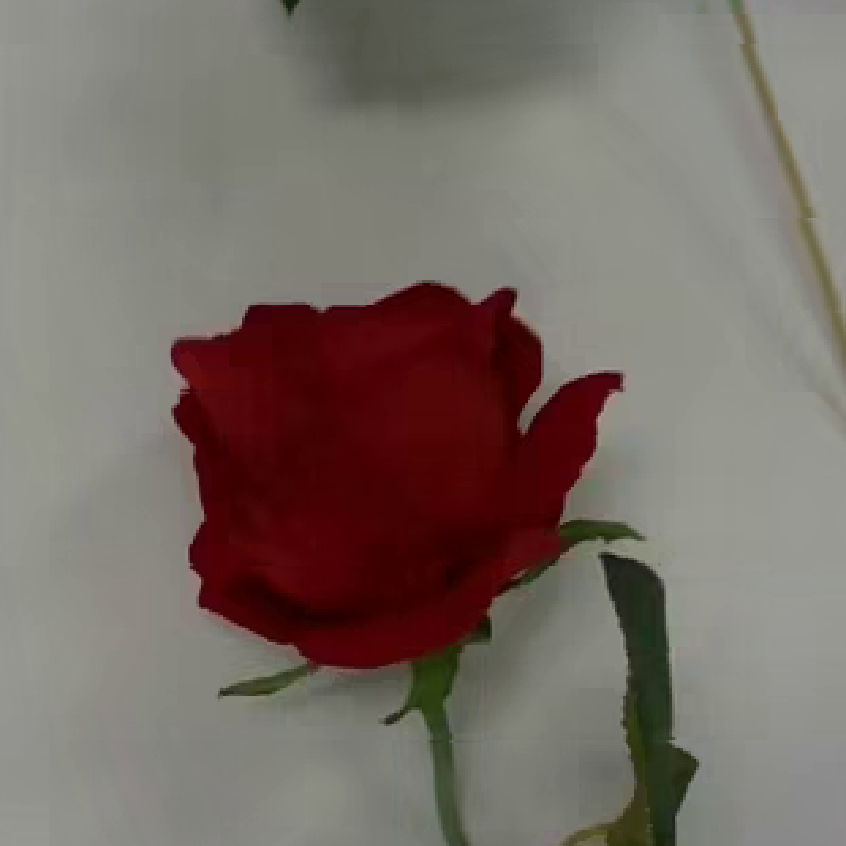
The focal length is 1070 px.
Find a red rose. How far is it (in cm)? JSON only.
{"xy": [393, 480], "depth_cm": 19.2}
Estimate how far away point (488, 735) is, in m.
0.249
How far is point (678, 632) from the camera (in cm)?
26.1
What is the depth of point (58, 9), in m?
0.249
